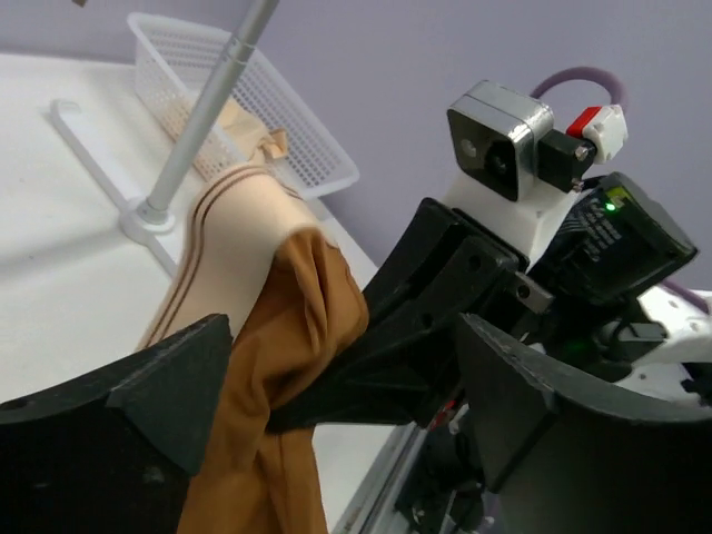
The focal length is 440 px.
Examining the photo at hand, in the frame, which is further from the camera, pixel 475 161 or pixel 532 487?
pixel 475 161

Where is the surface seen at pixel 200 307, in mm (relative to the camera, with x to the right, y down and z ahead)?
(-61, 13, 168)

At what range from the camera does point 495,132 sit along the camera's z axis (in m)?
0.172

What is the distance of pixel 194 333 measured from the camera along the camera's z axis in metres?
0.122

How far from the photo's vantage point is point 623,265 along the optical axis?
0.723 ft

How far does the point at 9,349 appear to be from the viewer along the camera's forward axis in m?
0.362

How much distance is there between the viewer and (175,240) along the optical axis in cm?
52.4

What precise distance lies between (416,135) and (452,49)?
0.143m

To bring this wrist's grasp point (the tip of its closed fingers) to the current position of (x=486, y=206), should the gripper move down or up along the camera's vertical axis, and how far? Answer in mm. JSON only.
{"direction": "up", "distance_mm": 47}

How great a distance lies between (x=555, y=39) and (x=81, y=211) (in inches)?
26.27

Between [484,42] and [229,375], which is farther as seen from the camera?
[484,42]

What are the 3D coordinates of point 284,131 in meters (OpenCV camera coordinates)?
(-0.133, -0.251, 0.772)

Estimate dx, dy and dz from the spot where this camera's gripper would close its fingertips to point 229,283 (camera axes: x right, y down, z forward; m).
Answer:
(-0.043, -0.012, 0.014)

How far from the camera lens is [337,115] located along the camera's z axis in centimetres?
80.8

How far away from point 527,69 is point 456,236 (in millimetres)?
576

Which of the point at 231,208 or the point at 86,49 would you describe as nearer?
the point at 231,208

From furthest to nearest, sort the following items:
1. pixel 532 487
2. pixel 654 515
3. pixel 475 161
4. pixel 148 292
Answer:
pixel 148 292 → pixel 475 161 → pixel 532 487 → pixel 654 515

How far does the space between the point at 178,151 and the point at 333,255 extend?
0.349m

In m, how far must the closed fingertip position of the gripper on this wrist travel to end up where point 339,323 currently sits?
0.023

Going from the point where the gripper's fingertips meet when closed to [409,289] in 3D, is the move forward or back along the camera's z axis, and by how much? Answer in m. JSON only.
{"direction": "forward", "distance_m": 0.052}

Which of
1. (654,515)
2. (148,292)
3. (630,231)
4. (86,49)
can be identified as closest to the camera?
(654,515)

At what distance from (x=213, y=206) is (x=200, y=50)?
26.61 inches

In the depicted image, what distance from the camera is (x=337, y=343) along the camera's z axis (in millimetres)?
175

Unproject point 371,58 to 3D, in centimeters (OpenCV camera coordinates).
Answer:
(2.1, -37.0, 74.7)

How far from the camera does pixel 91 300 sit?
1.416ft

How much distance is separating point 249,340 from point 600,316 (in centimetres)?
21.5

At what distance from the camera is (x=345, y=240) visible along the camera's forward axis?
0.807 metres
